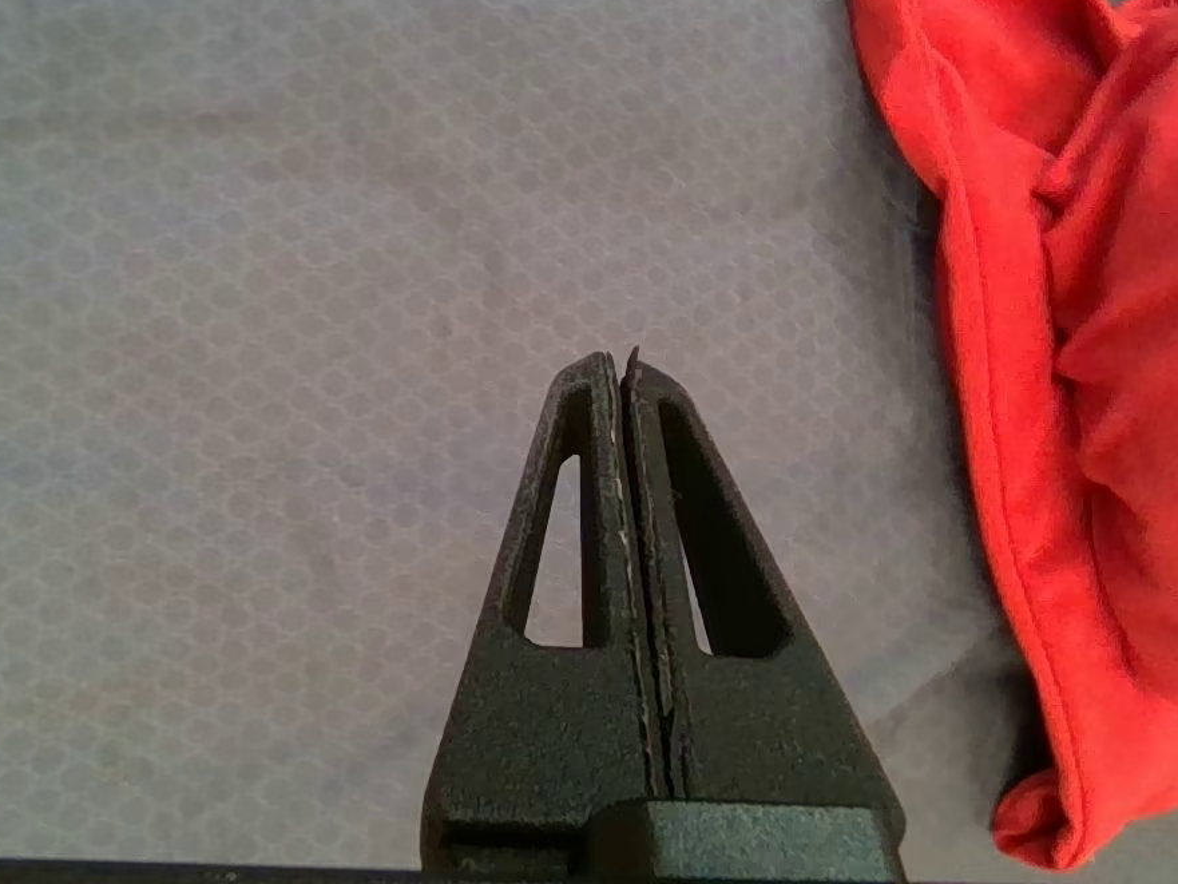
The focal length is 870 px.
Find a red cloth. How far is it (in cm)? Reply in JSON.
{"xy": [1147, 139], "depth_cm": 22.7}
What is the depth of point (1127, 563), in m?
0.246
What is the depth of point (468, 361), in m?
0.222
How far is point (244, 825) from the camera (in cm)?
20.9
